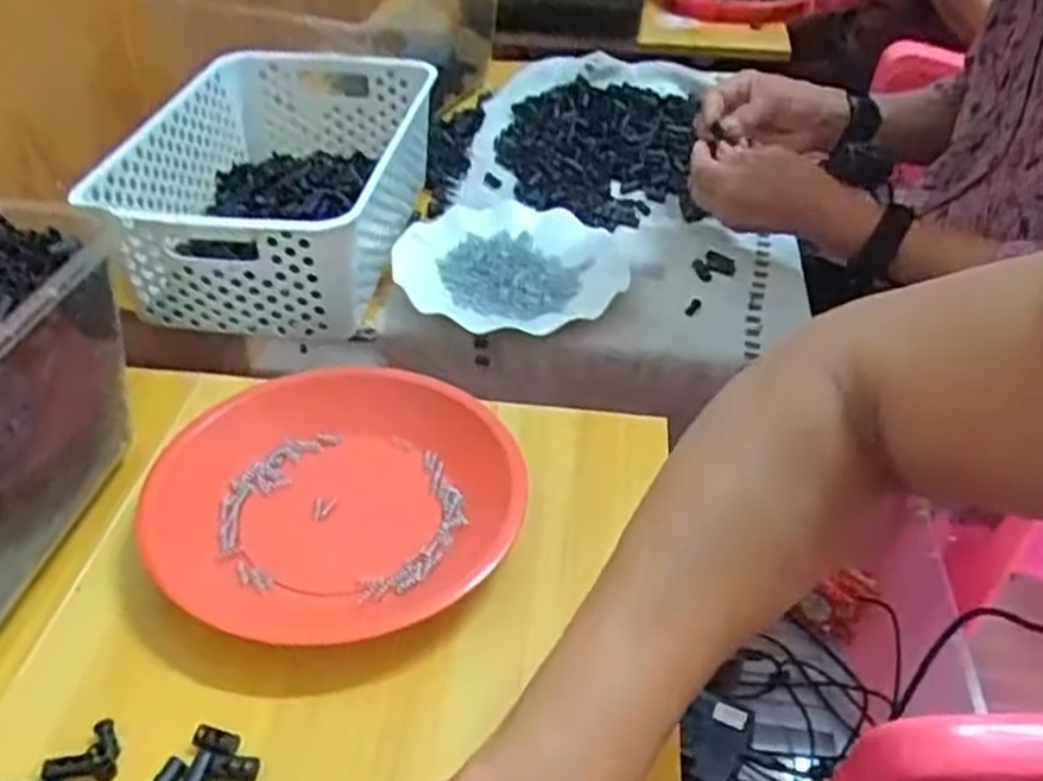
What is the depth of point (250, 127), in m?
0.69
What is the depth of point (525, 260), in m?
0.72
